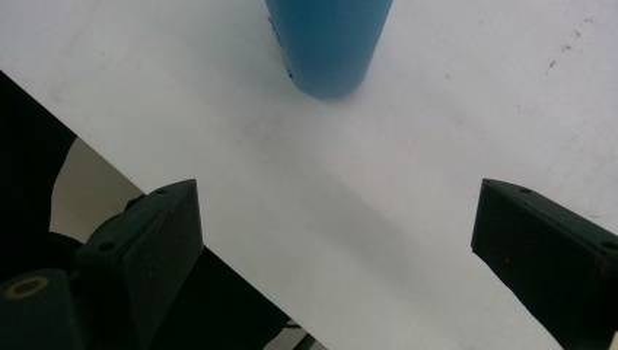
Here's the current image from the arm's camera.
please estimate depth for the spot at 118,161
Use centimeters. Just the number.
19.2
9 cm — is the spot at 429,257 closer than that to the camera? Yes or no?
No.
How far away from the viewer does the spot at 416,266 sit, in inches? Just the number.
7.2
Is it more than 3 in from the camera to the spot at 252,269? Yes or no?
Yes.
